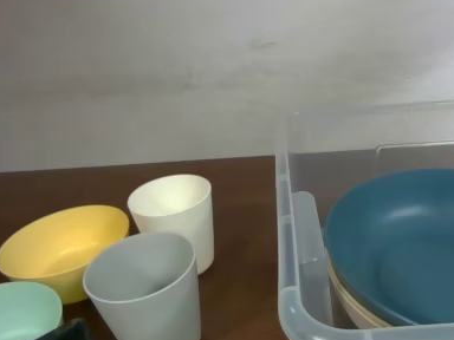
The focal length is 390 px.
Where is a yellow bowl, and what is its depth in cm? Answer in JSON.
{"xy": [45, 255], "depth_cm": 39.8}
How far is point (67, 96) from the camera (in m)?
0.601
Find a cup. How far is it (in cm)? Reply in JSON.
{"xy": [170, 202], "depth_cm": 37.8}
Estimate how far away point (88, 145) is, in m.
0.641
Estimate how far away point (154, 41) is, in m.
0.554
